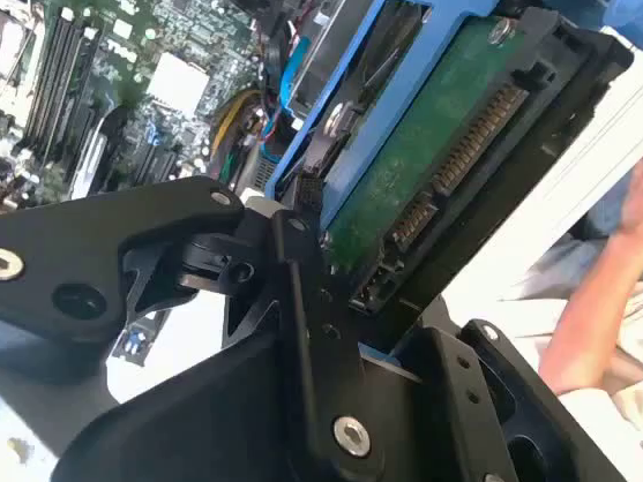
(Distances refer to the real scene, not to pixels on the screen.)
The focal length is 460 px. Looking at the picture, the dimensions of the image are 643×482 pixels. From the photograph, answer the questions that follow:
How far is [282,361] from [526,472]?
59 millimetres

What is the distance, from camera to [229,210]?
108mm

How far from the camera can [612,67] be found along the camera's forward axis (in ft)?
0.269

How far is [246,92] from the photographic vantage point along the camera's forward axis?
1.186 ft

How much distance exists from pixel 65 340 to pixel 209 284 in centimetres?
4.6

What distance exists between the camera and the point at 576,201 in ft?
1.700

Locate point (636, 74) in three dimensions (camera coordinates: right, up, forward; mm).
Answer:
(307, 163, 440)

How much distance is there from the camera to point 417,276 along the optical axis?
105 mm

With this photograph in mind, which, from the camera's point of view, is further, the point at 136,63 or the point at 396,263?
the point at 136,63

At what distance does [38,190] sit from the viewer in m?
0.463

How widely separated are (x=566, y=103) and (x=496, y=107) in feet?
0.040

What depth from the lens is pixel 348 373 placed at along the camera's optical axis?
75mm

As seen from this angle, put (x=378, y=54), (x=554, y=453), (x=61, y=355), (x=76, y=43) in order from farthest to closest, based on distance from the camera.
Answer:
(x=76, y=43) > (x=378, y=54) > (x=554, y=453) > (x=61, y=355)

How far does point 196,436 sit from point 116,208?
1.85 inches

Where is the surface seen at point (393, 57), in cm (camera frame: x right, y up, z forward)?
(2.2, 5.7, 14.1)

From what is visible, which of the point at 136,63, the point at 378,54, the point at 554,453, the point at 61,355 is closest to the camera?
the point at 61,355

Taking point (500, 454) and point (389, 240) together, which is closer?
point (500, 454)

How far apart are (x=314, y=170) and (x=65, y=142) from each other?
37.5 cm

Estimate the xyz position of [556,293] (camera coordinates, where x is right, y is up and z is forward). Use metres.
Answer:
(0.410, -0.091, 0.792)

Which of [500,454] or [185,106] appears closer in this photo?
[500,454]

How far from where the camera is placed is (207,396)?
67 millimetres

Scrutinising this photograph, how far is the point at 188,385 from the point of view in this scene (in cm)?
6.8

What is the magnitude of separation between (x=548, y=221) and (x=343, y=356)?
0.525 metres
